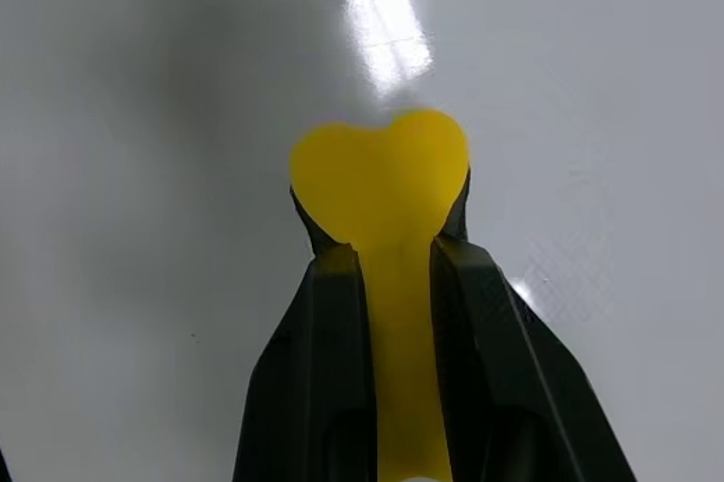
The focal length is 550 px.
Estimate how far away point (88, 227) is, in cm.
12.4
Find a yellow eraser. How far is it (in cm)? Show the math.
Pixel: (383, 174)
Opposite edges: (373, 128), (431, 478)
Apparent size = sqrt((431 - 373)^2 + (478 - 128)^2) = 355 px
Real size ≈ 6.3 cm
Distance from the camera = focal length * real size / apparent size = 550 * 6.3 / 355 = 9.8 cm
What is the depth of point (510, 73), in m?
0.118
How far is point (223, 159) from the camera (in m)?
0.120
